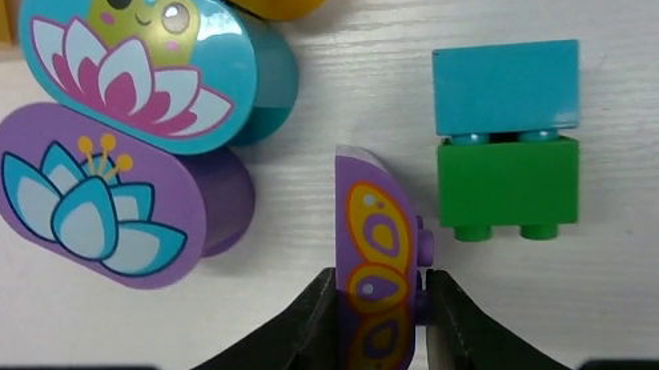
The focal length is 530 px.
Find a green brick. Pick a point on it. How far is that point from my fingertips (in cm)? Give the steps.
Where the fingertips would meet: at (384, 281), depth ≈ 14.9 cm
Green brick: at (519, 184), depth ≈ 11.8 cm
Ahead = object depth - fingertip depth = 11.8 - 14.9 = -3.1 cm
Right of the fingertips ≈ 3.0 cm
Down from the fingertips ≈ -2.6 cm
Distance = √(ahead² + right² + down²) = √((-3.1)² + 3.0² + (-2.6)²) = 5.0 cm
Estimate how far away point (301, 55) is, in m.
0.149
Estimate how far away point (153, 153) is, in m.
0.128
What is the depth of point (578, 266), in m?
0.149
